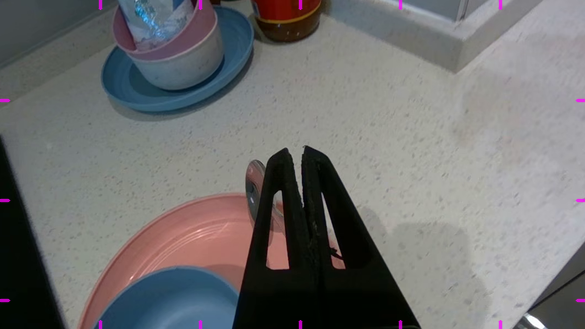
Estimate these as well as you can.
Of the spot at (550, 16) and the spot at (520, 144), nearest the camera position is the spot at (520, 144).
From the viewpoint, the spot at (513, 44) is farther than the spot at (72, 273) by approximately 9.2cm.
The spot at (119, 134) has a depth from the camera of 44.1cm.
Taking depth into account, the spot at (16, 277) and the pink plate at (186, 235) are 17.4cm apart.
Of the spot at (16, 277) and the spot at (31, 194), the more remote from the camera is the spot at (31, 194).
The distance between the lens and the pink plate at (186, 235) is 30.8cm.
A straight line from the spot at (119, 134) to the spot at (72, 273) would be 18.5cm long.
